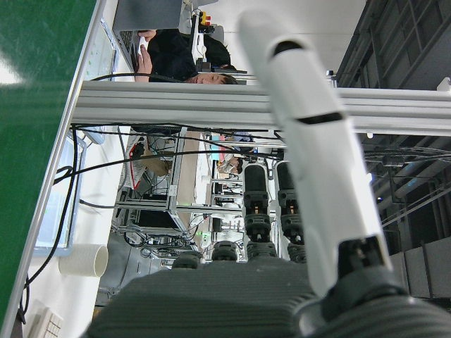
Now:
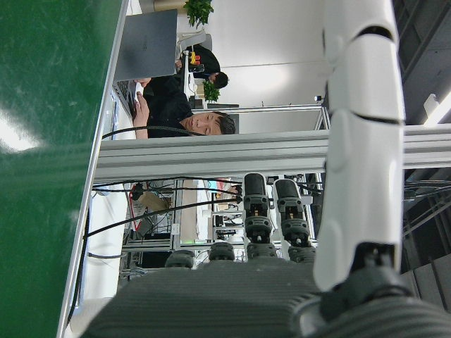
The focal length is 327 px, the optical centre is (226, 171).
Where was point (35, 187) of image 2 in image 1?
[5, 100]
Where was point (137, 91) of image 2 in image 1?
[141, 44]
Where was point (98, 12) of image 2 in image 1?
out of view
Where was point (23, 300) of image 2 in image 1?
out of view
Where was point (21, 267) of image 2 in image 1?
out of view
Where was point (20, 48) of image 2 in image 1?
out of view
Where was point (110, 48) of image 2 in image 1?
out of view
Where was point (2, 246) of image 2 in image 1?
out of view
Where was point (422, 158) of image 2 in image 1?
[414, 123]
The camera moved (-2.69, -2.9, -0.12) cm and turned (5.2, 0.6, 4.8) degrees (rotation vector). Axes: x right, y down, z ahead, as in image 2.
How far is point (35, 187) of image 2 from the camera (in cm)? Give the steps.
Match in image 1: (5, 100)
Lens distortion: small
Without the rotation = (5, 100) rotated by (-5.2, -0.6, -4.8) degrees = (-1, 149)
Shift in y = 149 - 187 = -38 px
Pixels from centre = 149 - 171 = -22 px
Depth = (focal length * move down - pixels from centre * move ahead) / shift = (327 * (-2.9) - (-22) * (-0.12)) / (-38) = (-948.3 - 2.64) / (-38) = -950.94 / (-38) = 25.0 cm
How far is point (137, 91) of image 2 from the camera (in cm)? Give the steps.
Match in image 1: (141, 44)
Lens distortion: small
Without the rotation = (141, 44) rotated by (-5.2, -0.6, -4.8) degrees = (131, 84)
Shift in y = 84 - 91 = -7 px, too small to triangulate
Estimated depth ≈ 142.2 cm
